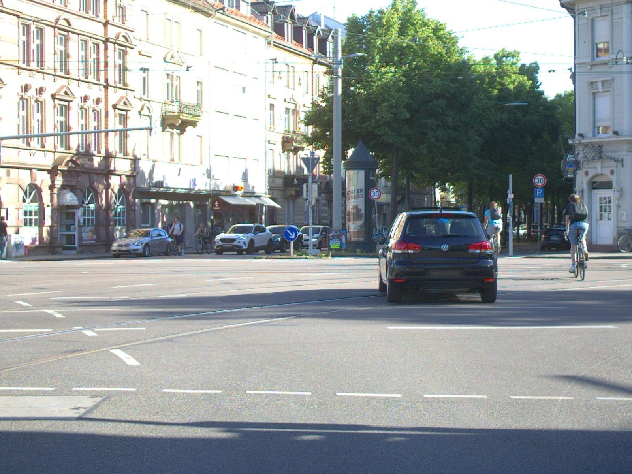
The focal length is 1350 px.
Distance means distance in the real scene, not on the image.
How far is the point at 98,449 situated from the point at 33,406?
5.92ft

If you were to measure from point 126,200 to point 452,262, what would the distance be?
182 ft

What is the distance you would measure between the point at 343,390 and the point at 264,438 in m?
2.32

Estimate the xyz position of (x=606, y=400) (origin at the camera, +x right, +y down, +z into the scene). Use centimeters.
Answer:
(235, 132, 1095)

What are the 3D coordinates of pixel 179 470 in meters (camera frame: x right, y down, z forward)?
(-0.79, 1.34, 7.85)

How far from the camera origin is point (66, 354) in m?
13.7

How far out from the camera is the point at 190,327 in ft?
54.8

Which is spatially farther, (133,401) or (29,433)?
(133,401)

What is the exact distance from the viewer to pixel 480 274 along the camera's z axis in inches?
806

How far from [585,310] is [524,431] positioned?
10920mm

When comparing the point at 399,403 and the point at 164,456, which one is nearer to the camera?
the point at 164,456

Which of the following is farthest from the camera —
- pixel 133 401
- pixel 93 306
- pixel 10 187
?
pixel 10 187

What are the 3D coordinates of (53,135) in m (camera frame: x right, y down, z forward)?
(-12.97, -5.00, 67.23)

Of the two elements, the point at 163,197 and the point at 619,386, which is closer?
the point at 619,386

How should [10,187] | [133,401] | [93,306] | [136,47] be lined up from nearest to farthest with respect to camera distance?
1. [133,401]
2. [93,306]
3. [10,187]
4. [136,47]

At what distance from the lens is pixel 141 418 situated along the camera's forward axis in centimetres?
958

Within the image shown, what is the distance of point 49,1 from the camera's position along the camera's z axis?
6628 centimetres

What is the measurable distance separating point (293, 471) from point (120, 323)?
32.2ft

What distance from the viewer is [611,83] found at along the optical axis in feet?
192

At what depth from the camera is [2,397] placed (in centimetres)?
1052

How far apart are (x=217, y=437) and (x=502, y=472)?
1.99m

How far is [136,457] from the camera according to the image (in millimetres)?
8203

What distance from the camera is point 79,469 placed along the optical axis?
25.6 ft
